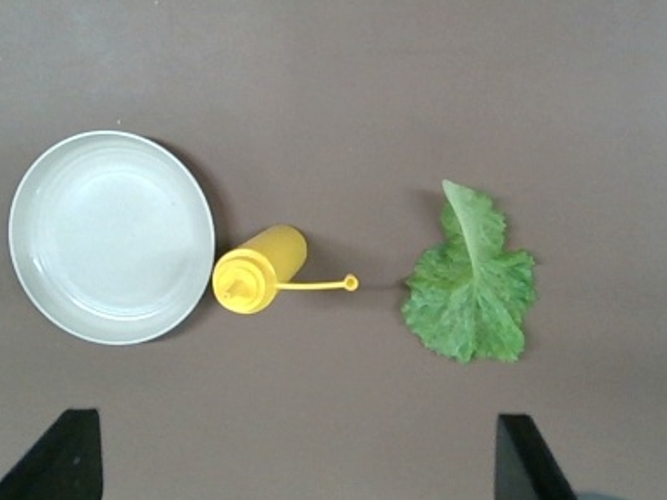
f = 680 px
Operator: If an object at the centre and the lettuce leaf were listed from left to right, would the lettuce leaf be listed before or after the centre object?
Robot: after
Operator: Scanning the image column by column from right to left, which do you reach first, the yellow squeeze bottle at x=258, y=269 or the lettuce leaf?
Robot: the lettuce leaf
